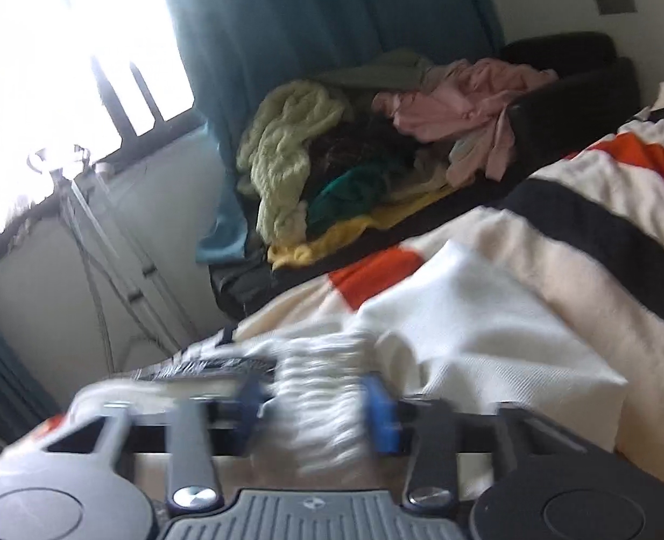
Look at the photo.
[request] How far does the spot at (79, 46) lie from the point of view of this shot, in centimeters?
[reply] Approx. 121.2 centimetres
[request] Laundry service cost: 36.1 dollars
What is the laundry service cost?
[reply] The laundry service costs 36.1 dollars.
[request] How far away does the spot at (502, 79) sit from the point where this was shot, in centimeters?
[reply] Approx. 108.6 centimetres
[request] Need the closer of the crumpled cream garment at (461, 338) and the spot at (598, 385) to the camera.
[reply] The spot at (598, 385)
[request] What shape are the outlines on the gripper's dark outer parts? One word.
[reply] Round
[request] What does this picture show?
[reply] A gripper is in front of white fabric on a bed with a striped cover, with a pile of clothes and a bright window behind.
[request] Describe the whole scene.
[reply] A tilted view of a room shows a bed with a cream, black and orange striped cover and white fabric on top. Behind it, clothes in pink, pale green, teal and yellow are heaped on dark furniture in front of a blue curtain. A bright window and a thin metal stand are on the left, and a dark gripper fills the bottom edge.
